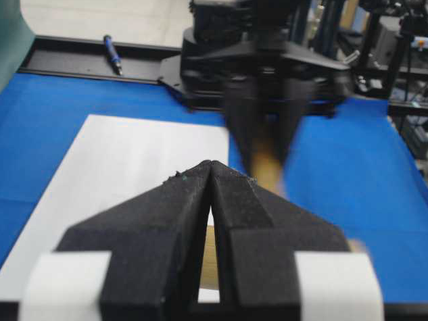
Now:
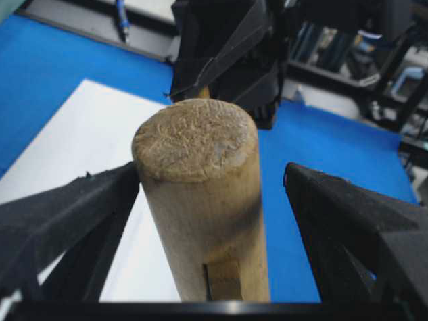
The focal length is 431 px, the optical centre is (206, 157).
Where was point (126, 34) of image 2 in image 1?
[119, 67]
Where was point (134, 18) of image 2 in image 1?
[123, 52]
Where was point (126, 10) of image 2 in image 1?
[115, 46]
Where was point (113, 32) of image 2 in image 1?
[107, 69]
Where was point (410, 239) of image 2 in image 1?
on the gripper
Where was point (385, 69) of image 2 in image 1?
[363, 44]
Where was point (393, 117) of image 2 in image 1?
[380, 86]
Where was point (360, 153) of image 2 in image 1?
[352, 124]
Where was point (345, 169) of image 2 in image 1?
[339, 142]
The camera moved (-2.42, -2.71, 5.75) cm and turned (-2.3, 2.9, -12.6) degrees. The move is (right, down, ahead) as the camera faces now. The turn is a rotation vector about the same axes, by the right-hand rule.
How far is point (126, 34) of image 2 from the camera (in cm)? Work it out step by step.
Same point in image 1: (119, 67)
Lens distortion: small
Corrected for the turn = (119, 67) rotated by (2.3, -2.9, 12.6) degrees = (119, 28)
Parallax in x = 119 − 126 = -7 px, too small to triangulate
Estimated depth ≈ 76.7 cm
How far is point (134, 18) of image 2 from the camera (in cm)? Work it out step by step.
Same point in image 1: (123, 52)
Lens distortion: small
Corrected for the turn = (123, 52) rotated by (2.3, -2.9, 12.6) degrees = (127, 14)
Parallax in x = 127 − 134 = -7 px, too small to triangulate
Estimated depth ≈ 83.5 cm
